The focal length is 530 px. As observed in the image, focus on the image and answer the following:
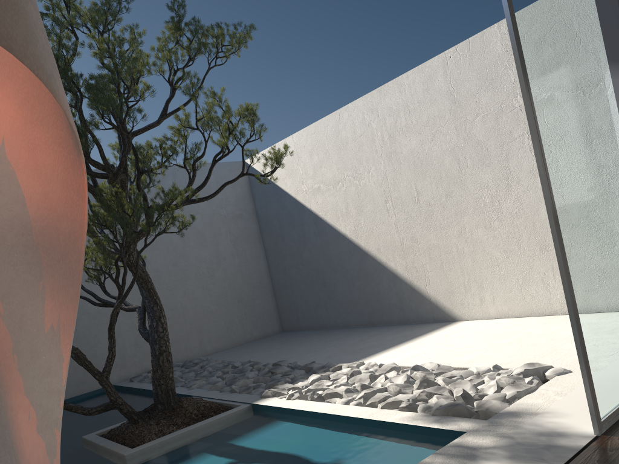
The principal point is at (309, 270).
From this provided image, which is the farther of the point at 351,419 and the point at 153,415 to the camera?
the point at 153,415

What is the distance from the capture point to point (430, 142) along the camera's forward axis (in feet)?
18.7

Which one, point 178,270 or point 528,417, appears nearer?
point 528,417

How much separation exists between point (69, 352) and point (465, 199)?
5.51 metres

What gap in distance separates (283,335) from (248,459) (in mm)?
4959

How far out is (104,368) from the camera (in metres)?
3.84

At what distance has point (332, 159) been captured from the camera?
687 centimetres

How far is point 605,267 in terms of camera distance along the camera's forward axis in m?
2.49

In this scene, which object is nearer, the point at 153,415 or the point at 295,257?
the point at 153,415

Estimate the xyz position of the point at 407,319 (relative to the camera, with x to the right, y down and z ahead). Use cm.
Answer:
(117, 58, 638)

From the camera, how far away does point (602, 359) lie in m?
2.36

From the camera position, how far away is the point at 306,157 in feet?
23.8

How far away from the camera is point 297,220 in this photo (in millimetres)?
7653

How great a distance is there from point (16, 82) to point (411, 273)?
19.9ft

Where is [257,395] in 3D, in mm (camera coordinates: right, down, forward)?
(-428, 1021, 4378)

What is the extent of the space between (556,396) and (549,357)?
834 mm

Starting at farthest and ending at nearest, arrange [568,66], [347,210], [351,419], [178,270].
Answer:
[178,270], [347,210], [351,419], [568,66]

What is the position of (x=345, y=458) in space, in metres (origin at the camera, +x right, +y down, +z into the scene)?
(0.18, 0.96, 2.73)

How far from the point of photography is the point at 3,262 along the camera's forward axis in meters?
0.32

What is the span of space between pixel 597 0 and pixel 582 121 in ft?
2.45

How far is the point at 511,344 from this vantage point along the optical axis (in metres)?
4.20

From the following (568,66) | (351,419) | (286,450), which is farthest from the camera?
(351,419)

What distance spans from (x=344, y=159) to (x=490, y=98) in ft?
6.81
